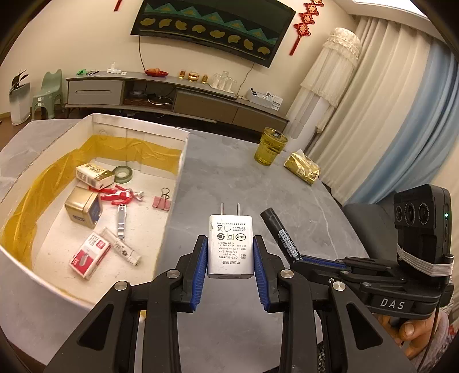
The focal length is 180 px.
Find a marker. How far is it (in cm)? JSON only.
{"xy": [280, 232], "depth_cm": 15.4}
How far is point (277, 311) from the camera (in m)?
0.067
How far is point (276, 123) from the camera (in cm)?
170.0
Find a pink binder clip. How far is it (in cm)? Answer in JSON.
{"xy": [161, 200], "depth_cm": 31.3}
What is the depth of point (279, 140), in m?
0.522
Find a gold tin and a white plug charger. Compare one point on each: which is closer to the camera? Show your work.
Gold tin: at (83, 207), depth ~ 19.7 cm
White plug charger: at (231, 247), depth ~ 11.1 cm
Compare the depths: 11.1 < 19.7
Closer: white plug charger
